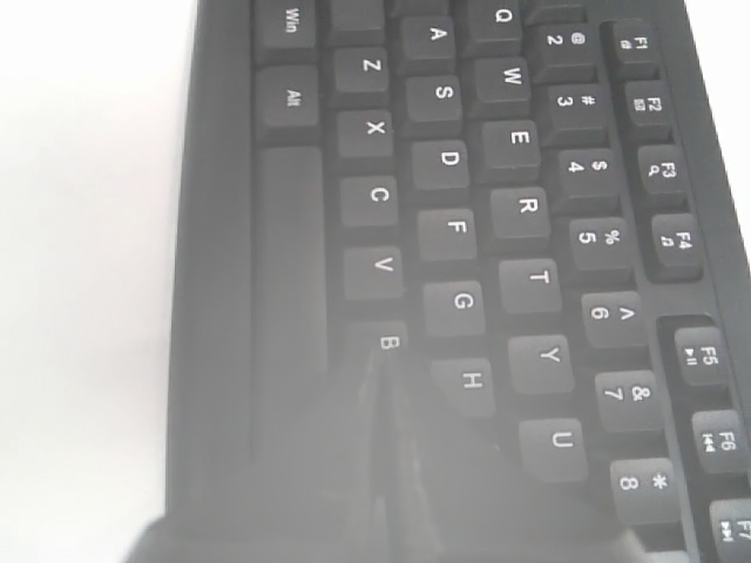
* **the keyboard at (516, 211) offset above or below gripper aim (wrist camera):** 3cm up
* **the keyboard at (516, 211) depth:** 15cm
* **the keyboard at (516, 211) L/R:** right
